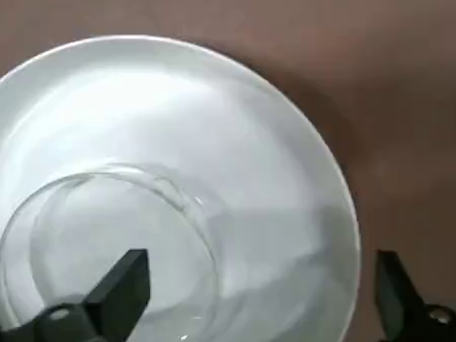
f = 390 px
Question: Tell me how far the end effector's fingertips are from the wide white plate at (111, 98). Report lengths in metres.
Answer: ~0.091 metres

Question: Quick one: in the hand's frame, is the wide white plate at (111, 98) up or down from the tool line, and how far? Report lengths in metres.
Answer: up: 0.062 metres

